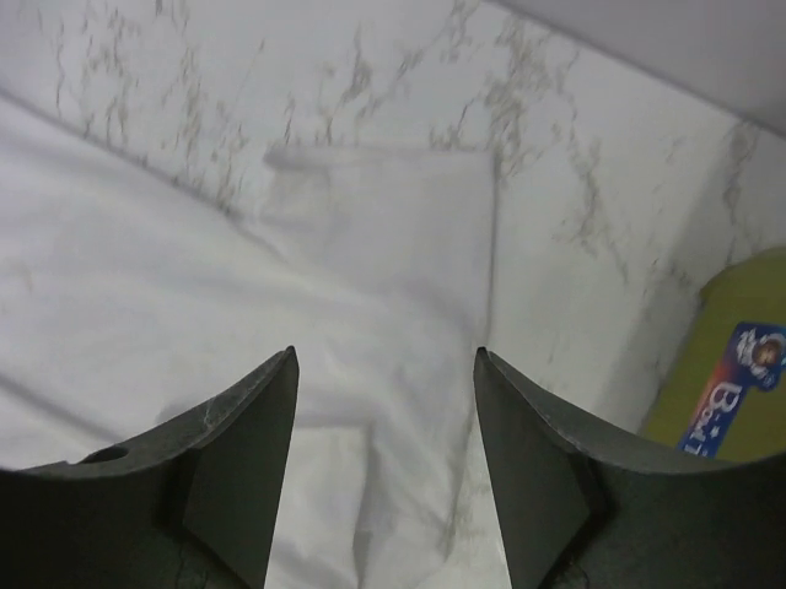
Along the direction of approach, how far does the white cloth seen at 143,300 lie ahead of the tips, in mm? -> Approx. 134 millimeters.
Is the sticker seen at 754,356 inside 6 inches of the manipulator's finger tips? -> no
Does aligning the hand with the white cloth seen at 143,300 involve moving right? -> no
